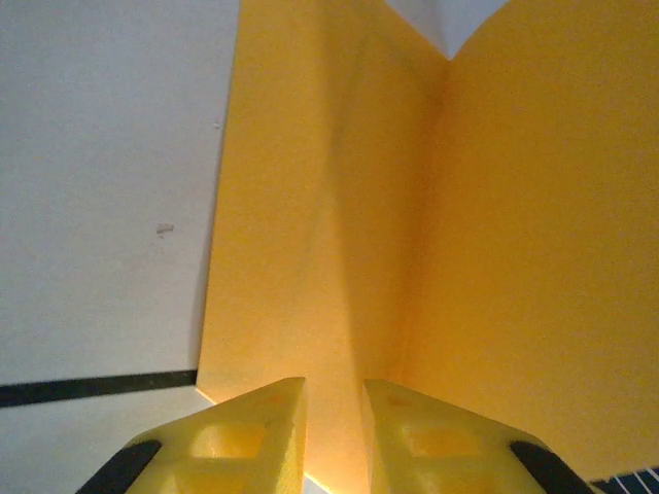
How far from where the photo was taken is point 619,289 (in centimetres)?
8.0

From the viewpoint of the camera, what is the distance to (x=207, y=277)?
0.290 ft

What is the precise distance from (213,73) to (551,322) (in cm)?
9.0

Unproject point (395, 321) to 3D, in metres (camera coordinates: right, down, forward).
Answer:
(0.024, 0.025, 0.141)

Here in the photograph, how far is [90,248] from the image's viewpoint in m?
0.07

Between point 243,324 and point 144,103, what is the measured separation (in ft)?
0.17

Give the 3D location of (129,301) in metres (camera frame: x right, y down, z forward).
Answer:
(-0.037, 0.010, 0.075)

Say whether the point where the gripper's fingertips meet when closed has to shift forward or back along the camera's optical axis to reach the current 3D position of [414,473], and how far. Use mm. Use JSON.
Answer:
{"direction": "back", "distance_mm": 38}

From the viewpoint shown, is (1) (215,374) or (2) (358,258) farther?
(2) (358,258)

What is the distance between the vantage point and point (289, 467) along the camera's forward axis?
6.2cm

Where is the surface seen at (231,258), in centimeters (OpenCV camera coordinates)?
(-2.2, 0.2, 9.1)

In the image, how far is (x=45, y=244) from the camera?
0.206 ft

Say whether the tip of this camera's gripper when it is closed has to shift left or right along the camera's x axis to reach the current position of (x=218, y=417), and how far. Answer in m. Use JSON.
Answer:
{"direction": "left", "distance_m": 0.021}

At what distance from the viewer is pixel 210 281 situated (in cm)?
8.9

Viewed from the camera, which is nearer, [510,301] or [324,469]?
[510,301]

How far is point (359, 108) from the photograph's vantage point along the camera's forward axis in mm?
111

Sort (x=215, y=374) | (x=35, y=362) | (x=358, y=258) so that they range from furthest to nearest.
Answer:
(x=358, y=258)
(x=215, y=374)
(x=35, y=362)

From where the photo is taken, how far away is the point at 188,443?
0.06 metres

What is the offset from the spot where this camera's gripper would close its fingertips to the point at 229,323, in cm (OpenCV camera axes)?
(-2.4, -1.7, 0.0)

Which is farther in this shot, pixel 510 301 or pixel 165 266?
pixel 510 301

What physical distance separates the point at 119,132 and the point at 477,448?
0.255 ft

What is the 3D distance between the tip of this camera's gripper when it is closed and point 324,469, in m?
0.05

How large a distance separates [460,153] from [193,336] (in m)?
0.09

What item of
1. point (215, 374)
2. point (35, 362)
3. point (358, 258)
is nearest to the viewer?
point (35, 362)

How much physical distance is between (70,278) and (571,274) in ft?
0.33

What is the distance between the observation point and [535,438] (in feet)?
0.21

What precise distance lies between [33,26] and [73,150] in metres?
0.02
